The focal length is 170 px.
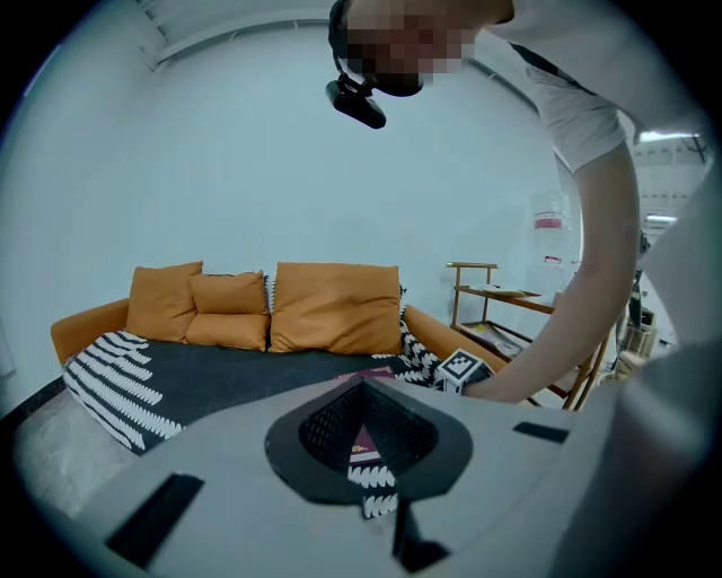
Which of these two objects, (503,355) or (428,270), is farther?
(428,270)

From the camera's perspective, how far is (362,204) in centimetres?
83.8

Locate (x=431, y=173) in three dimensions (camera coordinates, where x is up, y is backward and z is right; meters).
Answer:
(0.692, -0.842, 0.422)

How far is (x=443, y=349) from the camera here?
19.45 inches

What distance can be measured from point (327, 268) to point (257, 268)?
452 millimetres

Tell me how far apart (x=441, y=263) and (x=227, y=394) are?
1.121m

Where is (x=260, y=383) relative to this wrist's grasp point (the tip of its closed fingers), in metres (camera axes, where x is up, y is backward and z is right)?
(-0.200, -0.286, -0.281)

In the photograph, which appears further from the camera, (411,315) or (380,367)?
(411,315)

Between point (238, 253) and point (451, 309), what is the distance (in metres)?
1.293

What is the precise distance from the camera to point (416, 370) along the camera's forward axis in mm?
490

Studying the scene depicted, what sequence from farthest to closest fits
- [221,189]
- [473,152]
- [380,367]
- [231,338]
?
[473,152] > [221,189] > [231,338] > [380,367]

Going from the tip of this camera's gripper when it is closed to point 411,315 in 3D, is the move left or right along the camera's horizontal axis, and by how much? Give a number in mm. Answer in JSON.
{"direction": "right", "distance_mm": 214}

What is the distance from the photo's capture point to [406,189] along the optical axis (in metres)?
0.847

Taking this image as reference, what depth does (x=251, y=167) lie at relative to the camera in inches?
27.73

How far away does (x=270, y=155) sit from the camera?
708 millimetres

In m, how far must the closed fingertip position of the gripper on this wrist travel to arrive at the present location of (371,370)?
0.425

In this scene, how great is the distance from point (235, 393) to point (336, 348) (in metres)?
0.367

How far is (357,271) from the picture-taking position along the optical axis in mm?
683

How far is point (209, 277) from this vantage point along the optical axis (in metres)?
0.593

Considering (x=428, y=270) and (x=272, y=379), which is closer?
(x=272, y=379)

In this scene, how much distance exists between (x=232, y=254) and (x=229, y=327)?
0.427 meters

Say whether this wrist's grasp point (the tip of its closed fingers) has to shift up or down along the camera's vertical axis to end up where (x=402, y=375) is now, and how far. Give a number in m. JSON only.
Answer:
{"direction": "down", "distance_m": 0.195}

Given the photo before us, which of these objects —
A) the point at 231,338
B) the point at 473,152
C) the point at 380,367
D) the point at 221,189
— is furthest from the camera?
the point at 473,152

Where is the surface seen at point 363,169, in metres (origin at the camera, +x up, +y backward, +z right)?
(0.647, -0.799, 0.023)

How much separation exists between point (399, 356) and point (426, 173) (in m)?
0.989

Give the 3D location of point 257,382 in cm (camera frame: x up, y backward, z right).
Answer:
(-25.2, -39.7, -28.0)

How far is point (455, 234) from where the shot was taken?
0.931 metres
